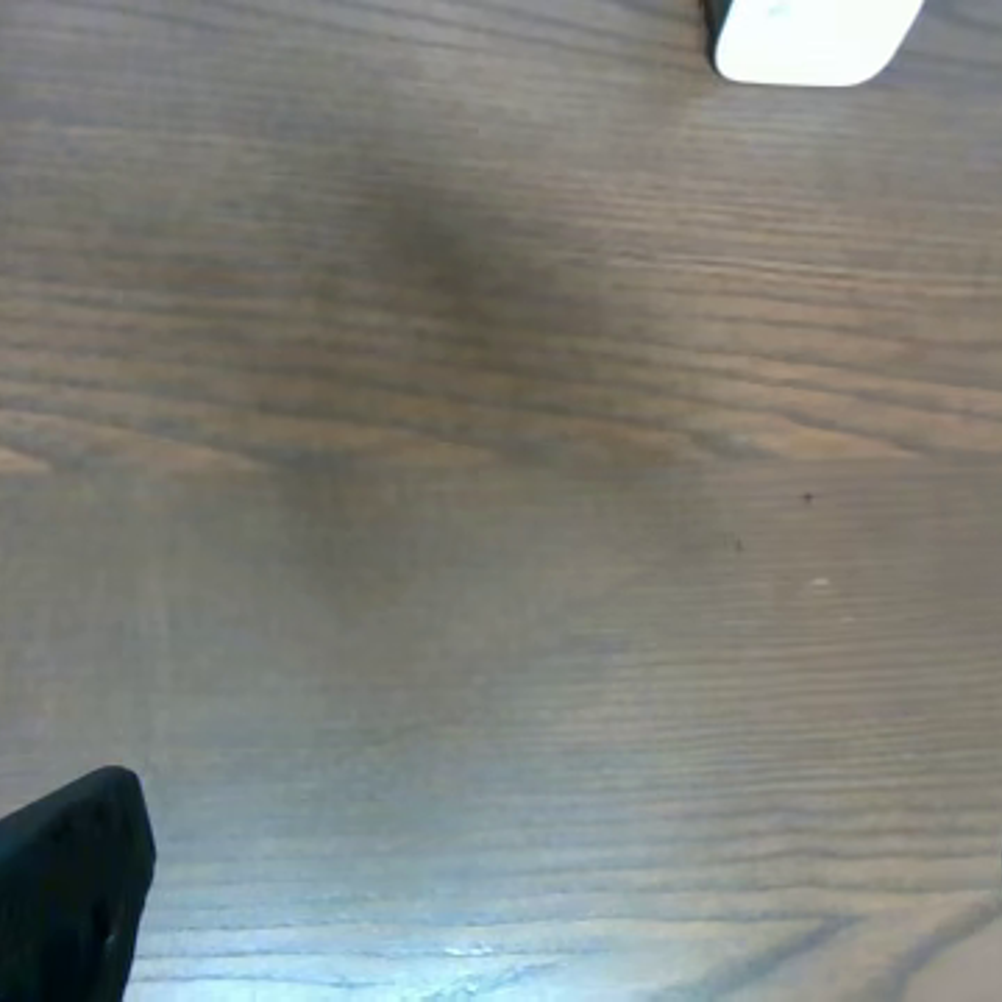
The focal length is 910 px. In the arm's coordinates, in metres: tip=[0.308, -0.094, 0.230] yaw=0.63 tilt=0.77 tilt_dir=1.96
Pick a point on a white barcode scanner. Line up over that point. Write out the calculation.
White barcode scanner: pixel (830, 57)
Going straight down, the gripper lands at: (415, 779)
Error right in the image ≈ 0.168 m
Error up in the image ≈ 0.322 m
Image right, in the arm's axes = (cos(yaw), sin(yaw)) = (cos(0.63), sin(0.63)) = (0.808, 0.589)
Image up, in the arm's axes = (-sin(yaw), cos(yaw)) = (-0.589, 0.808)
Move = error right × image right + error up × image up = 0.168 × (0.808, 0.589) + 0.322 × (-0.589, 0.808) = (-0.054, 0.359) m
Target = tip + move = (0.308, -0.094) + (-0.054, 0.359) = (0.254, 0.265) m
Length of the move = √((-0.054)² + 0.359²) = 0.363 m
Lined up already (within 0.02 m)? 0.363 ≥ 0.02, so no
